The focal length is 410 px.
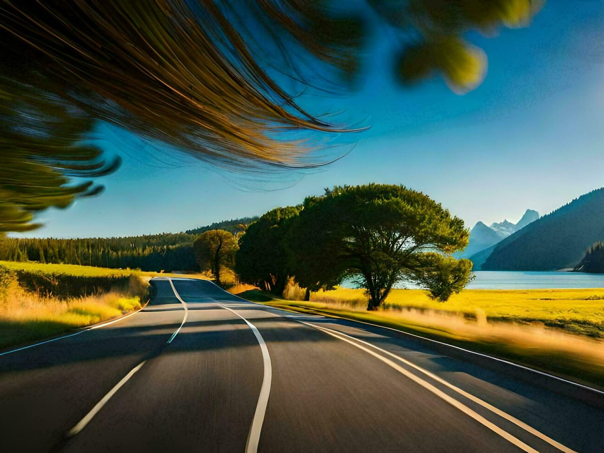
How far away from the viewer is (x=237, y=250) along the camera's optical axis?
63.1 metres

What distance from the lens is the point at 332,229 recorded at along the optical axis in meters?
32.8

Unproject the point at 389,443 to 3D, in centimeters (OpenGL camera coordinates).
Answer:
(92, -226, -427)

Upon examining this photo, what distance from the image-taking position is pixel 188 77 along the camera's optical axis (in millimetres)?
2193

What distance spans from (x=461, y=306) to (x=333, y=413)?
3800cm

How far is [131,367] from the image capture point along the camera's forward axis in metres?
8.38

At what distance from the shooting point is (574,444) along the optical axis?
436 centimetres

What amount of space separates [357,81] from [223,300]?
42.4 meters

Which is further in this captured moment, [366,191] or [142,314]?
[366,191]

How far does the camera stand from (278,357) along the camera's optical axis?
970 cm

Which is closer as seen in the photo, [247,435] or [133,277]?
[247,435]

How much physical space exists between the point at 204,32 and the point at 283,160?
1.08m

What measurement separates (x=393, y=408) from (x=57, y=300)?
22.4 meters

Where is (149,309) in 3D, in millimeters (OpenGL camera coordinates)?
(-11195, -6055, -30553)

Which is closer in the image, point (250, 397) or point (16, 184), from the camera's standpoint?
point (16, 184)

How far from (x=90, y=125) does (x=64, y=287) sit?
35417 mm

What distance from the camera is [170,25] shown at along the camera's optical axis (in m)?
2.04

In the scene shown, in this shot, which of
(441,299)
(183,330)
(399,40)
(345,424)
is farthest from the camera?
(441,299)

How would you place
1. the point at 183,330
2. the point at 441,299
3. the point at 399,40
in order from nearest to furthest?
the point at 399,40 → the point at 183,330 → the point at 441,299

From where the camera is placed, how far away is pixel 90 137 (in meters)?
3.53

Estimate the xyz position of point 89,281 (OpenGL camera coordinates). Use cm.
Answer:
(-1975, -511, -3904)

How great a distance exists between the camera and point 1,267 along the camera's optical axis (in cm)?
2356

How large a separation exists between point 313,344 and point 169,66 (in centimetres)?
1063
